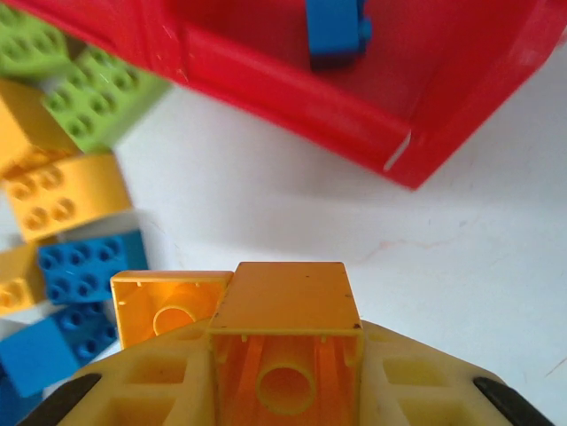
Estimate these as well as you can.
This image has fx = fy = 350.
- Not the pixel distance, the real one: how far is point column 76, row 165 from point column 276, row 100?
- 0.108 metres
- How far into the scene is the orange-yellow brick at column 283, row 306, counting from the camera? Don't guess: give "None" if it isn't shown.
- 0.077 metres
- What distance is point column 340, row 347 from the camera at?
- 0.073 metres
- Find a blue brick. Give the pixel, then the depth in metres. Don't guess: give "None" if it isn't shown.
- column 335, row 31, 0.133 metres
